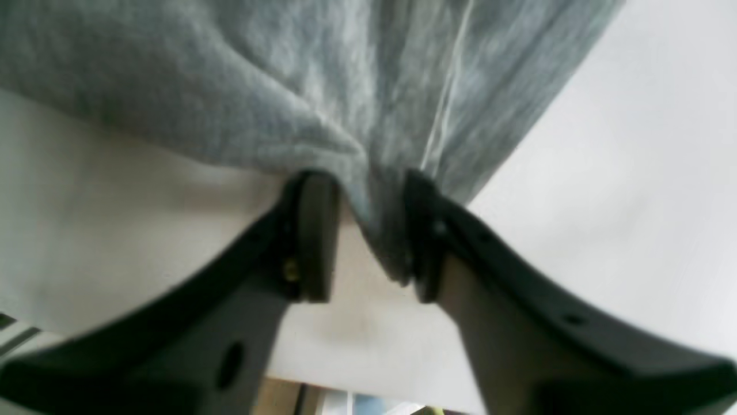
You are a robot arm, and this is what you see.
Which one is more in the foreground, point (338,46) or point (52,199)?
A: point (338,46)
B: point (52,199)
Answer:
A
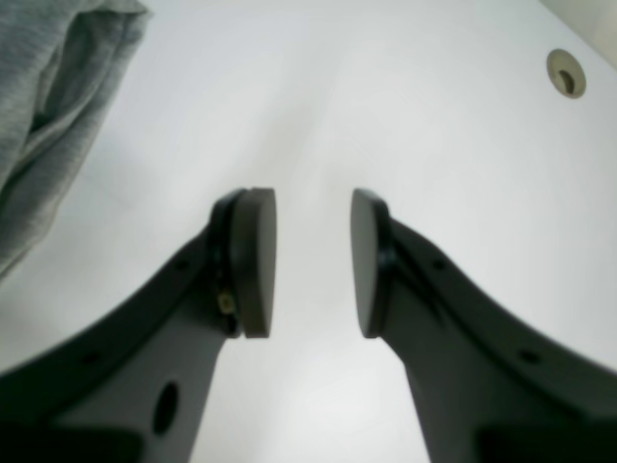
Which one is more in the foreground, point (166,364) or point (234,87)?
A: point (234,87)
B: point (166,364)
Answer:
B
